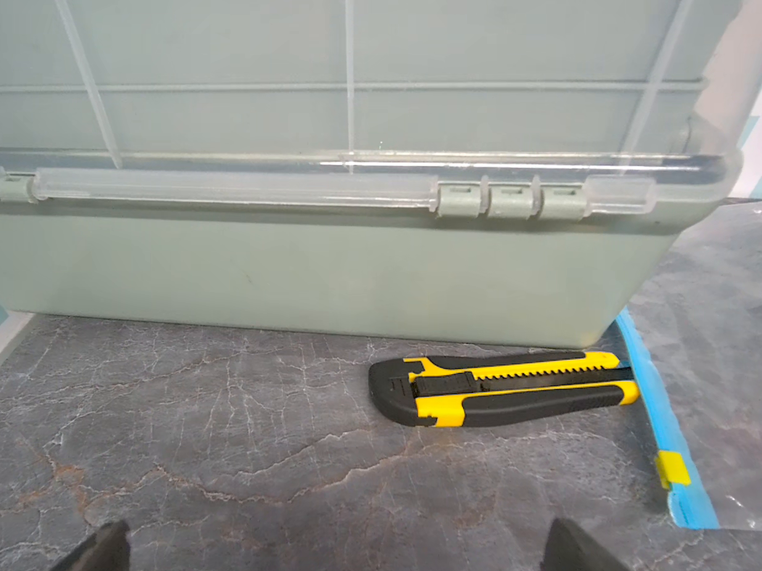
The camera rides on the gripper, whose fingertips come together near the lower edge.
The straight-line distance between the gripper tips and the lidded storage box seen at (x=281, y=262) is 138 millimeters.
